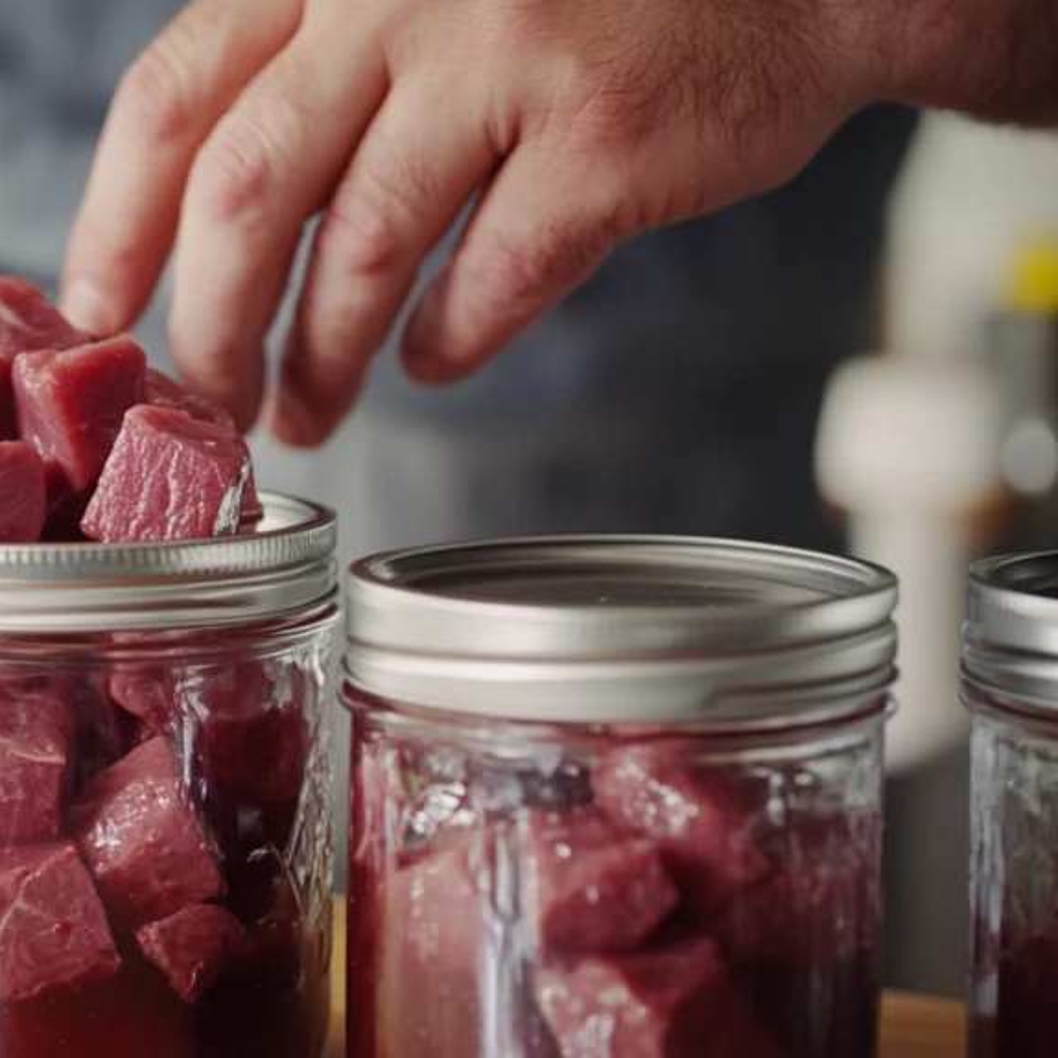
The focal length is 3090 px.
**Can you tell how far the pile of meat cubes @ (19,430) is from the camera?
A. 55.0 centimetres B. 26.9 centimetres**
A

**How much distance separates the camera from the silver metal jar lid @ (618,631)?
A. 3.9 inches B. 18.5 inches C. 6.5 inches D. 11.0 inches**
B

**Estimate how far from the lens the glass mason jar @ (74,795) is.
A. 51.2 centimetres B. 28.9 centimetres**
A

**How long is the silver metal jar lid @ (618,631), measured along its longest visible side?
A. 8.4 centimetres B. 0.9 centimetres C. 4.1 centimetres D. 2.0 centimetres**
A

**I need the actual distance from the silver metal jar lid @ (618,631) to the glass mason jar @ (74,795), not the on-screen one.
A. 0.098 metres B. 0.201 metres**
A

